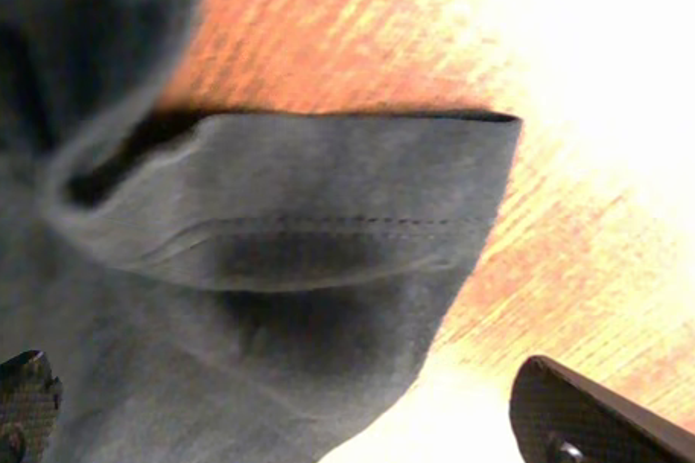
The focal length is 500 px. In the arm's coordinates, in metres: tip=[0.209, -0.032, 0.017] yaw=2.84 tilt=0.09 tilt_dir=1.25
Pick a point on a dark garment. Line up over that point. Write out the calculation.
Dark garment: at (228, 268)
Where the gripper would land: (282, 314)
Gap right in the picture ≈ -0.011 m
Gap up in the picture ≈ 0.014 m
Picture right, in the arm's axes = (cos(yaw), sin(yaw)) = (cos(2.84), sin(2.84)) = (-0.955, 0.297)
Picture up, in the arm's axes = (-sin(yaw), cos(yaw)) = (-0.297, -0.955)
Move = gap right × picture right + gap up × picture up = -0.011 × (-0.955, 0.297) + 0.014 × (-0.297, -0.955) = (0.006, -0.017) m
New position = tip + move = (0.209, -0.032) + (0.006, -0.017) = (0.215, -0.049) m
Distance to move = √(0.006² + (-0.017)²) = 0.018 m
Lined up before the move (within 0.02 m)? 0.018 < 0.02, so yes
